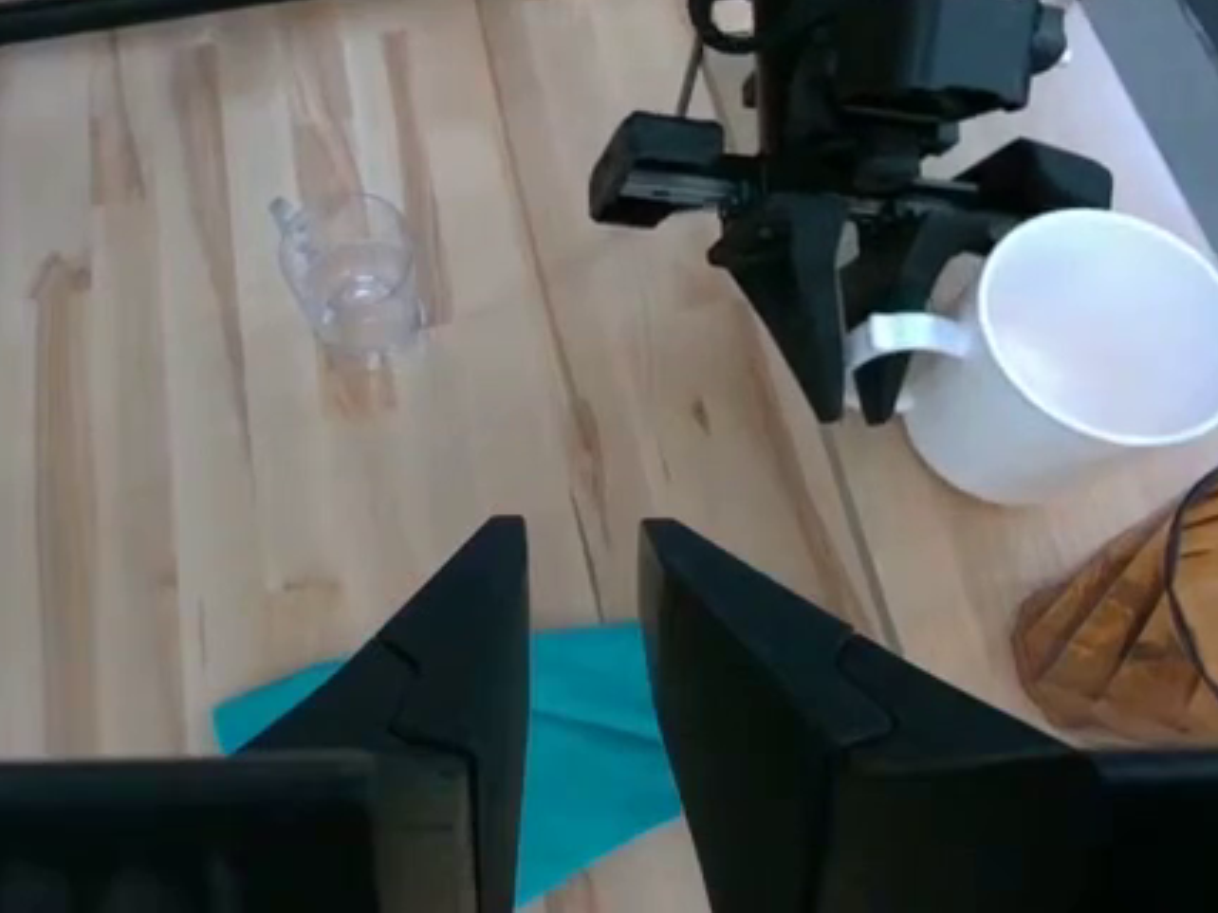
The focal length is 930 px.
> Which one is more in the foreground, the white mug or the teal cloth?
white mug
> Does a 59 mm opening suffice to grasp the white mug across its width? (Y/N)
N.
